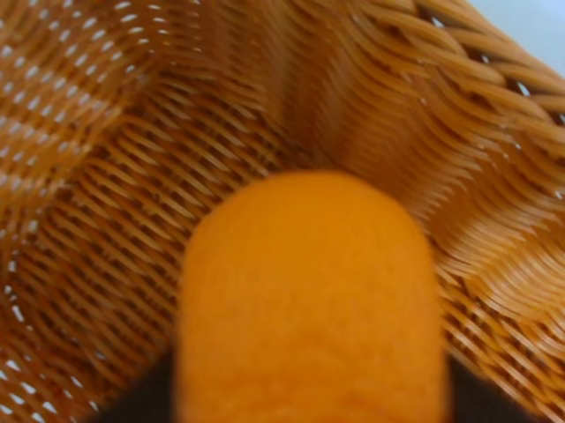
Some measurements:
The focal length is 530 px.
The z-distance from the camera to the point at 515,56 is 4.6 in.
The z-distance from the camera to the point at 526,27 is 8.1 in.
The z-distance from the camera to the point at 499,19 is 8.1 in.
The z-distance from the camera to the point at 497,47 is 4.6 in.
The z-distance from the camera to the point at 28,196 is 7.5 in.
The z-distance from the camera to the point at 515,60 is 4.6 in.
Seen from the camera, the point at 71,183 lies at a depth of 7.9 in.
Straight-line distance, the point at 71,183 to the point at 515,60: 6.1 in.
